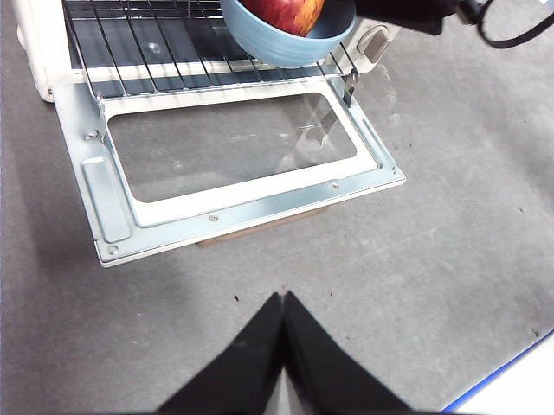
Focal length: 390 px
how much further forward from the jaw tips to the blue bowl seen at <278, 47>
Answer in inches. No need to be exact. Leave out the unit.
9
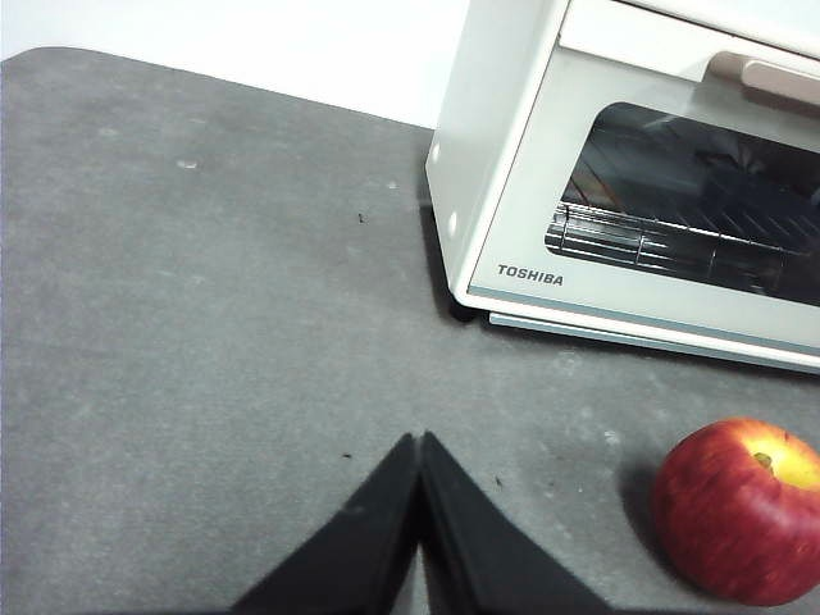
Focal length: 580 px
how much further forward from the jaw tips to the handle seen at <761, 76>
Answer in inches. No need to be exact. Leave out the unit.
7
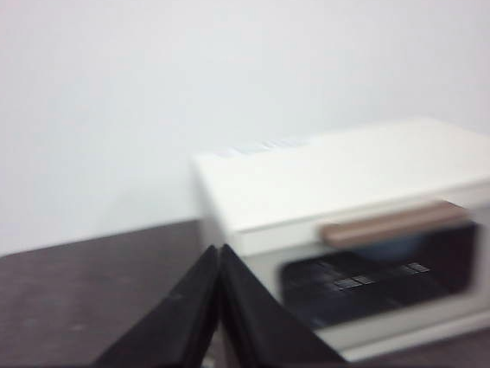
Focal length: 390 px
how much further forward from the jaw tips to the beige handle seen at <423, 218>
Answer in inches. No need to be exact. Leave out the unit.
8
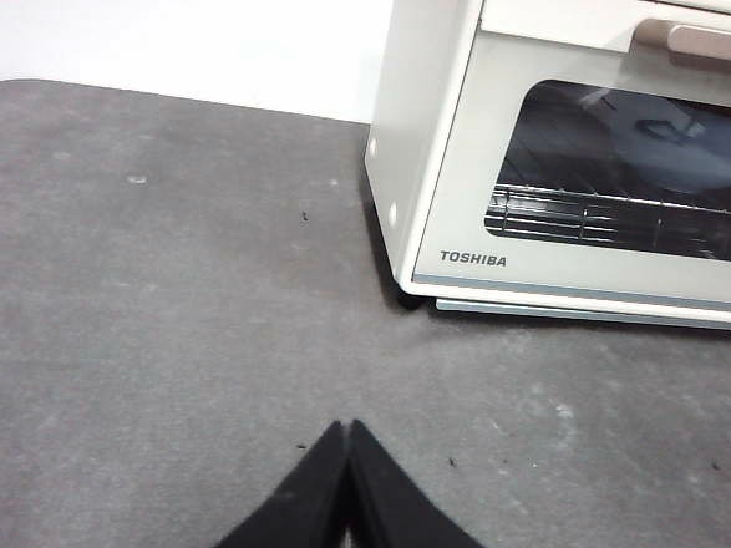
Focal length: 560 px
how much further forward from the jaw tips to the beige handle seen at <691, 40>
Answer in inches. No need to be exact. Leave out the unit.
7
